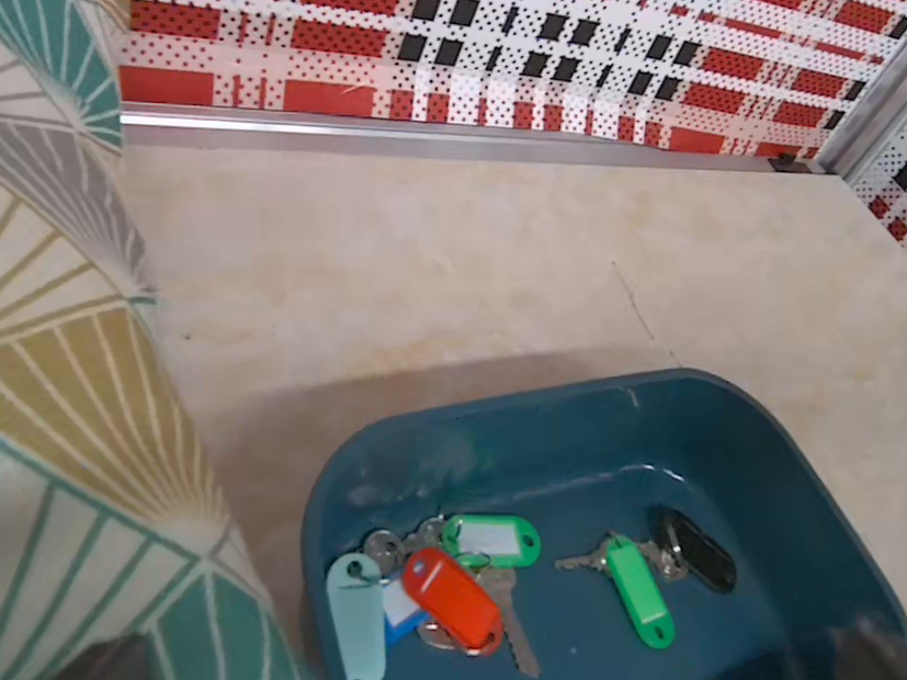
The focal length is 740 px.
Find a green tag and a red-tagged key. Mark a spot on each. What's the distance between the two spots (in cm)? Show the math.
Green tag: pixel (627, 565), depth ≈ 35.5 cm
Red-tagged key: pixel (445, 588), depth ≈ 31.1 cm
Offset across the image ≈ 8.5 cm
Depth offset = 35.5 - 31.1 = 4.4 cm
Total distance = √(offset across the image² + depth offset²) = √(8.5² + 4.4²) = 9.6 cm
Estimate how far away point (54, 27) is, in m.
0.29
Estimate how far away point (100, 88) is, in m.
0.32
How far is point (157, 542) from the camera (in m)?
0.18
